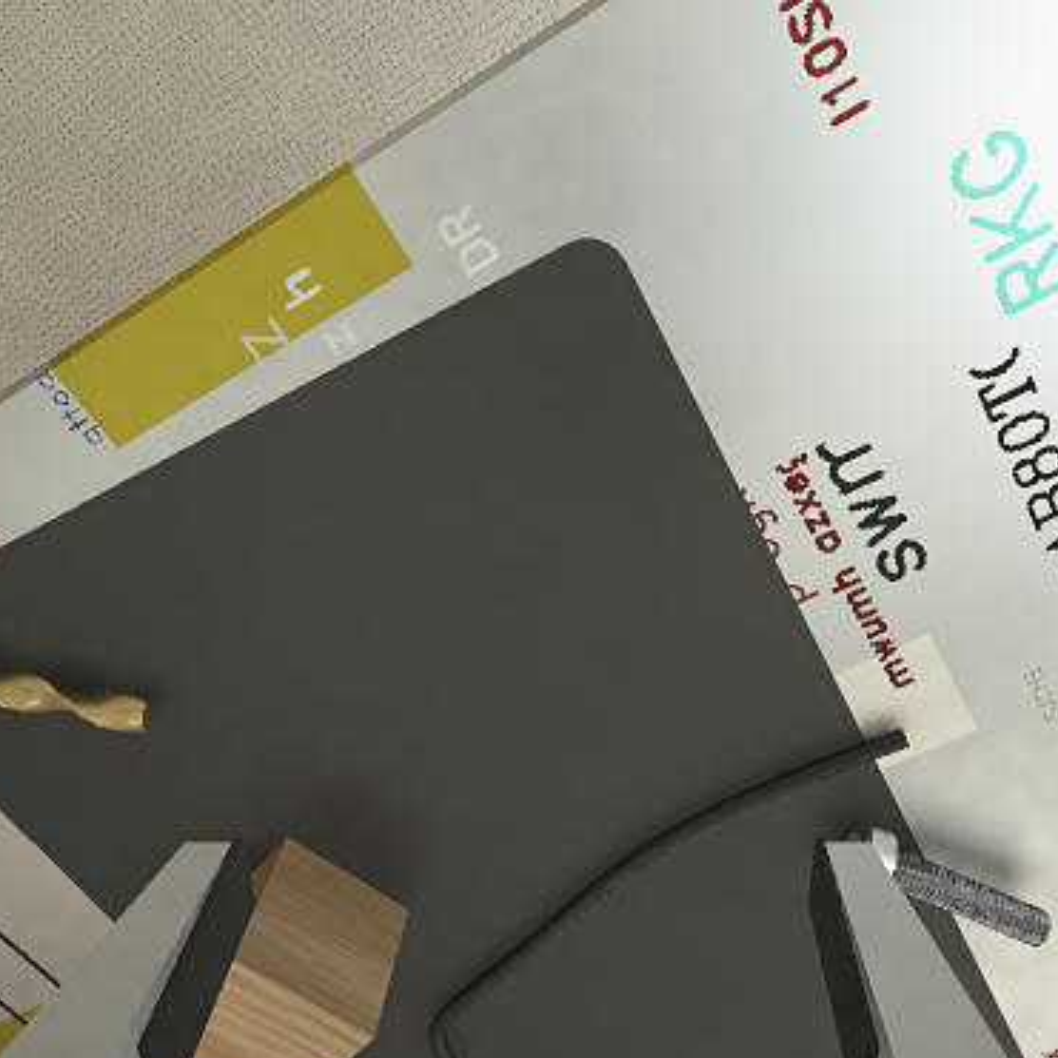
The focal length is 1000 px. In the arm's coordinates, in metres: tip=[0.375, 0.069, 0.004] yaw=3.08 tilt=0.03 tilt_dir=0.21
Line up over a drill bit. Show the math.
Drill bit: at (9, 688)
Where the gripper would land: (577, 523)
Offset right in the picture: about -0.135 m
Offset up in the picture: about -0.042 m
Picture right, in the arm's axes = (cos(yaw), sin(yaw)) = (cos(3.08), sin(3.08)) = (-0.998, 0.062)
Picture up, in the arm's axes = (-sin(yaw), cos(yaw)) = (-0.062, -0.998)
Move = offset right * picture right + offset up * picture up = -0.135 * (-0.998, 0.062) + (-0.042) * (-0.062, -0.998) = (0.137, 0.034) m
Target = tip + move = (0.375, 0.069) + (0.137, 0.034) = (0.512, 0.103) m
Length of the move = sqrt(0.137^2 + 0.034^2) = 0.141 m
Lined up already (within 0.02 m)? 0.141 >= 0.02, so no
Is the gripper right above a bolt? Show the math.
Bolt: at (956, 891)
Where the gripper would land: (577, 523)
Offset right in the picture: about 0.095 m
Offset up in the picture: about -0.095 m
Picture right, in the arm's axes = (cos(yaw), sin(yaw)) = (cos(3.08), sin(3.08)) = (-0.998, 0.062)
Picture up, in the arm's axes = (-sin(yaw), cos(yaw)) = (-0.062, -0.998)
Move = offset right * picture right + offset up * picture up = 0.095 * (-0.998, 0.062) + (-0.095) * (-0.062, -0.998) = (-0.089, 0.101) m
Target = tip + move = (0.375, 0.069) + (-0.089, 0.101) = (0.286, 0.170) m
Length of the move = sqrt((-0.089)^2 + 0.101^2) = 0.135 m
Lined up (within 0.02 m)? 0.135 >= 0.02, so no
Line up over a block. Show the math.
Block: at (303, 976)
Where the gripper would land: (577, 523)
Offset right in the picture: about -0.065 m
Offset up in the picture: about -0.104 m
Picture right, in the arm's axes = (cos(yaw), sin(yaw)) = (cos(3.08), sin(3.08)) = (-0.998, 0.062)
Picture up, in the arm's axes = (-sin(yaw), cos(yaw)) = (-0.062, -0.998)
Move = offset right * picture right + offset up * picture up = -0.065 * (-0.998, 0.062) + (-0.104) * (-0.062, -0.998) = (0.071, 0.100) m
Target = tip + move = (0.375, 0.069) + (0.071, 0.100) = (0.446, 0.169) m
Length of the move = sqrt(0.071^2 + 0.100^2) = 0.123 m
Lined up already (within 0.02 m)? 0.123 >= 0.02, so no
